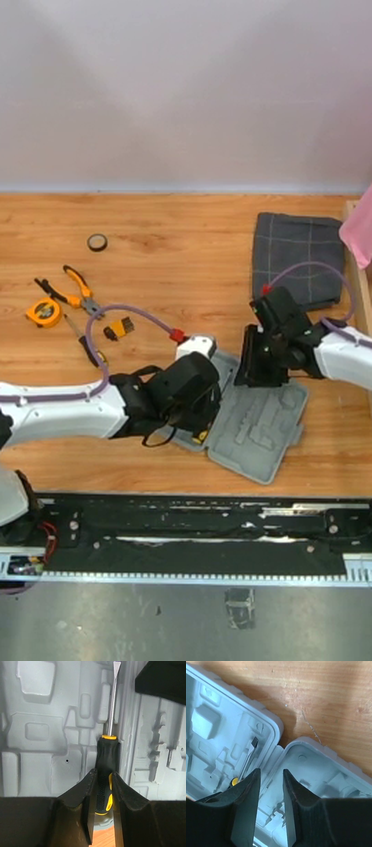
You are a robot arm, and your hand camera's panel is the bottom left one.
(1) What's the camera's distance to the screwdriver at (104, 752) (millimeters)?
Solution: Roughly 141 mm.
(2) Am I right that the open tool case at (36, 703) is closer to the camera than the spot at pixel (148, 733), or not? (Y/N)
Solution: Y.
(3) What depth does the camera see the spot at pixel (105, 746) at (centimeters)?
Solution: Roughly 14.0 cm.
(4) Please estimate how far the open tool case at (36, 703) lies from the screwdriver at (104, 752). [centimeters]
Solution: Roughly 7.3 cm.
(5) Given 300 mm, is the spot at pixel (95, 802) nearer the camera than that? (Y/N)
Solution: Y.
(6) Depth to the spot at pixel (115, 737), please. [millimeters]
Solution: Roughly 141 mm.
